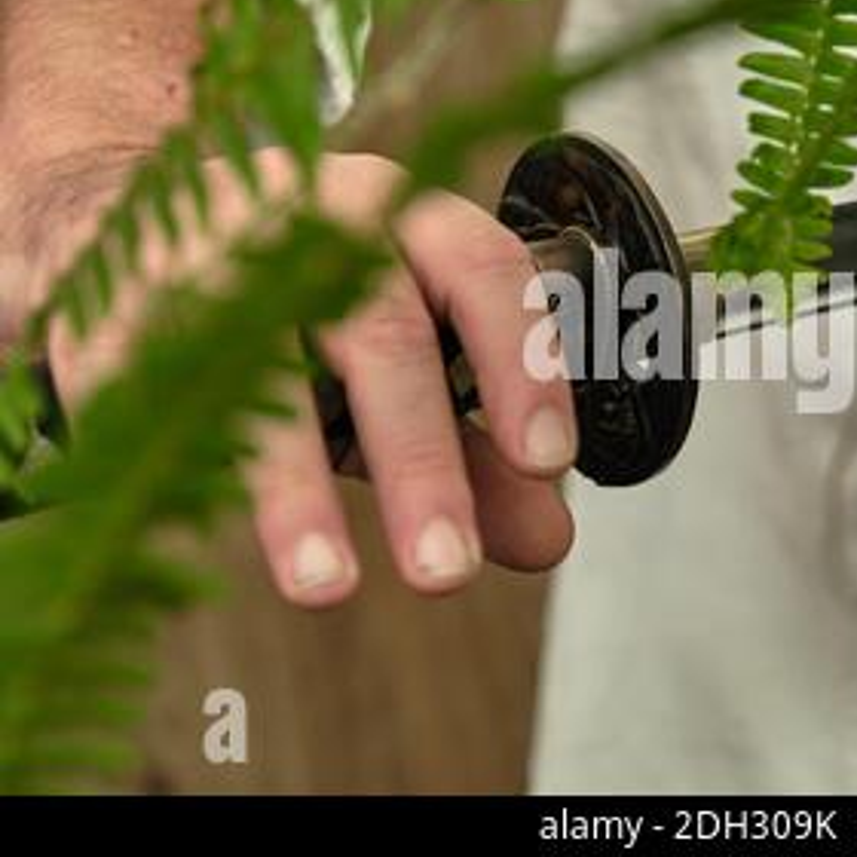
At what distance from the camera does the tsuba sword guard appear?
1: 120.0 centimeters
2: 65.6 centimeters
2
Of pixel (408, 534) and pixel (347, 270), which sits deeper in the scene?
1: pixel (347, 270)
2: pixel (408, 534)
2
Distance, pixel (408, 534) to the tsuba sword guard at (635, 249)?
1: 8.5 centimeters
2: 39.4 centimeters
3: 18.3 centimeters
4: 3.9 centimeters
1
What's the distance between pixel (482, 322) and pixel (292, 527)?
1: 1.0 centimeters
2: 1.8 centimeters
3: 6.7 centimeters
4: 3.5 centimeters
3
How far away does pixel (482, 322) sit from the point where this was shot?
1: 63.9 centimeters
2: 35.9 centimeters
1
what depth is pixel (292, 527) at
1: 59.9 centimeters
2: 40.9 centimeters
1
